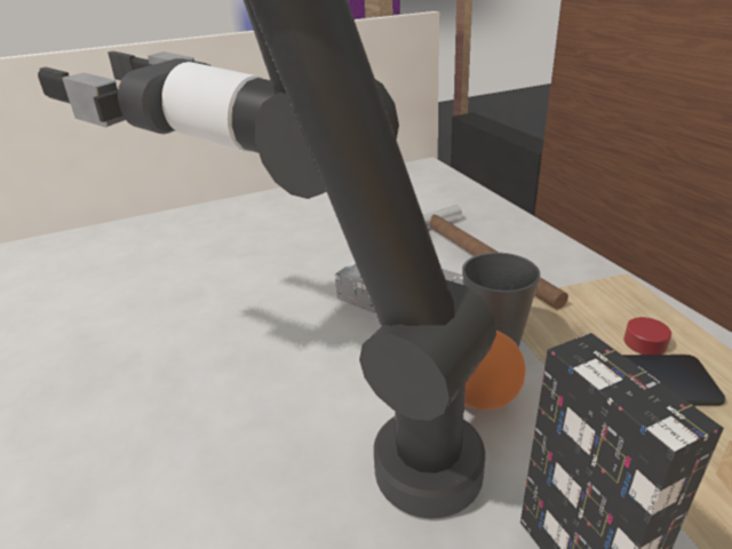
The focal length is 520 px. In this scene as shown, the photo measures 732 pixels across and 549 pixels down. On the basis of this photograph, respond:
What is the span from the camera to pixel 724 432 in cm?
49.5

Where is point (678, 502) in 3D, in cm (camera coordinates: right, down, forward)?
(17.7, 12.9, 29.6)

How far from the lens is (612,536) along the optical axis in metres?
0.323

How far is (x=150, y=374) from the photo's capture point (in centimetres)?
61.4

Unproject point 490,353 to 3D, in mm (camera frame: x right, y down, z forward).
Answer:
(119, 76, 499)

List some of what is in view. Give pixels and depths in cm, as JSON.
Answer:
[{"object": "box", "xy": [611, 453], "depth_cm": 30.4}, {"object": "cylinder", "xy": [647, 335], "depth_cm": 58.7}, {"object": "cup", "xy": [503, 278], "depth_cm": 62.2}]

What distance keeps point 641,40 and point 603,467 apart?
97.4cm

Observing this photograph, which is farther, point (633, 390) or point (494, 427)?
point (494, 427)

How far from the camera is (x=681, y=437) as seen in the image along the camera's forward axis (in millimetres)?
268

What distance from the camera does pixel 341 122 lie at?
0.321m

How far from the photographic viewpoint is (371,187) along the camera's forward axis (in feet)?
1.095

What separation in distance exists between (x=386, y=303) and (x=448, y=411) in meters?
0.105

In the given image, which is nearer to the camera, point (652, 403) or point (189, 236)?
point (652, 403)

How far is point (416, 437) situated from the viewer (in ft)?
1.365

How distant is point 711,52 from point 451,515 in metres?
0.897

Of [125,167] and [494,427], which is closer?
[494,427]

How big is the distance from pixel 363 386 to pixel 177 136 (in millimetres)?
651

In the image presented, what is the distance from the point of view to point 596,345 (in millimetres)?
332
